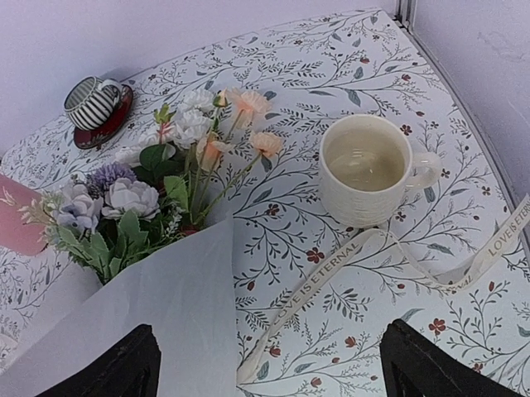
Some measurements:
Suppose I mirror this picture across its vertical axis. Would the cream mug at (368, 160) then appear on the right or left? left
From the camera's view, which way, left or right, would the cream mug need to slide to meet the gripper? left
